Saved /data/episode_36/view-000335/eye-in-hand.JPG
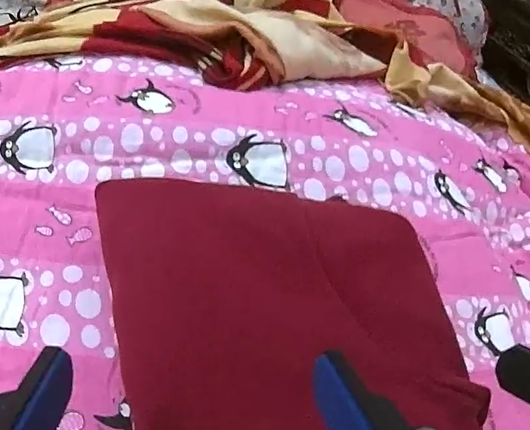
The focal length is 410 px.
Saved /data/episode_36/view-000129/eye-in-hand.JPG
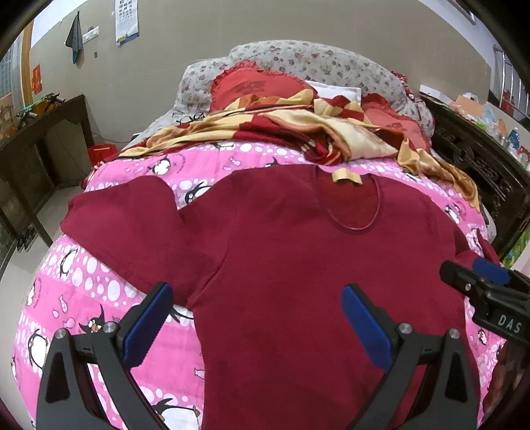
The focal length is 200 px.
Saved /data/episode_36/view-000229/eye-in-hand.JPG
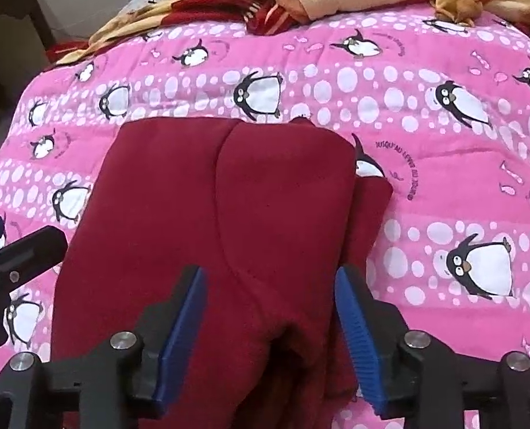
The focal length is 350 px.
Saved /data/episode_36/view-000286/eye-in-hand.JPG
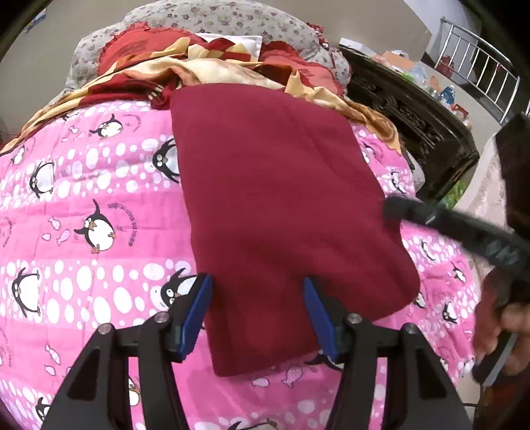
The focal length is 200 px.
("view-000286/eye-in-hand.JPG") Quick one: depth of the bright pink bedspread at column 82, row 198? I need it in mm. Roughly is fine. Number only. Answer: 162
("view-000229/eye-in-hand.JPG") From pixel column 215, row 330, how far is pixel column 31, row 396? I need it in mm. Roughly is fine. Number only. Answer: 117
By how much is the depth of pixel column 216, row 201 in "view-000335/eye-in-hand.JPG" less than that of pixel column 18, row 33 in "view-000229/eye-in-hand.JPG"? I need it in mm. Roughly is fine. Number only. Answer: 1201
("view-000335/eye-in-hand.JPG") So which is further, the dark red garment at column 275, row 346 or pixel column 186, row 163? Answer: pixel column 186, row 163
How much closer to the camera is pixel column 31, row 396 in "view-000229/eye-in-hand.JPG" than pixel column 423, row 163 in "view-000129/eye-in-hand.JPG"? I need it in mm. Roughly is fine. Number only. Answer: 349
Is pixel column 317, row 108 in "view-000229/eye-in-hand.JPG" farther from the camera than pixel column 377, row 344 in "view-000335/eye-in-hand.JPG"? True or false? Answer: True
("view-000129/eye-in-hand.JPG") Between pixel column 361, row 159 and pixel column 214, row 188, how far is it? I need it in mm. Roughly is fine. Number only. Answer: 277
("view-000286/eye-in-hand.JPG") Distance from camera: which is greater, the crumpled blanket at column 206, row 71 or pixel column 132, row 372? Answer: crumpled blanket at column 206, row 71
